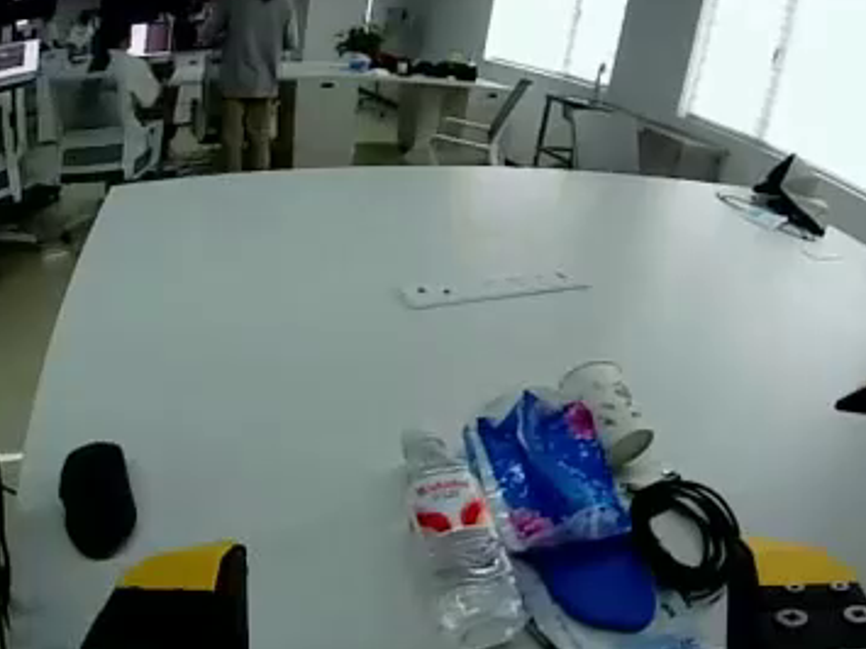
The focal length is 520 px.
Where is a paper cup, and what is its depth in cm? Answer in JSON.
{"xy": [598, 384], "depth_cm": 44.9}
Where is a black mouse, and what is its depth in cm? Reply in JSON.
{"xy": [93, 481], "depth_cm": 28.8}
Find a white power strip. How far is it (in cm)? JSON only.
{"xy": [423, 296], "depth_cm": 65.3}
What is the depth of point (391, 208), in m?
0.904
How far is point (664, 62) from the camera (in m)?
2.865
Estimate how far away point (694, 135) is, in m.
2.794
